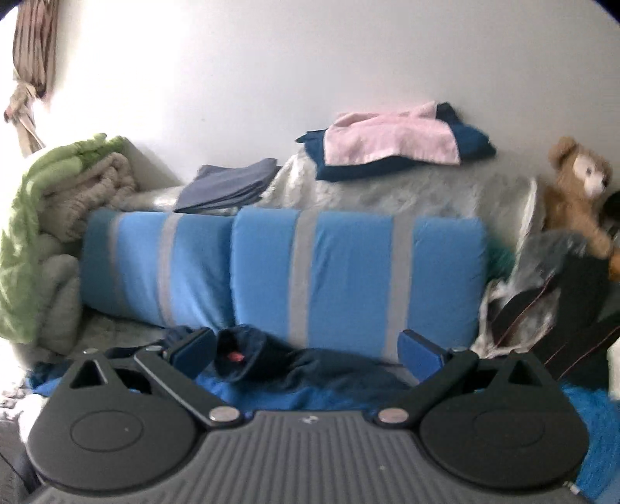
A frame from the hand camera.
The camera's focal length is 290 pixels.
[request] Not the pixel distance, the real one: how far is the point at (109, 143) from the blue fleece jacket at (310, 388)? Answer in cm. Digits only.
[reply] 111.3
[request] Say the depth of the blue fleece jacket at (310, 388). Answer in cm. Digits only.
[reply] 57.9
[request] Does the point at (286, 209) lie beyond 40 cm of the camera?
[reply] yep
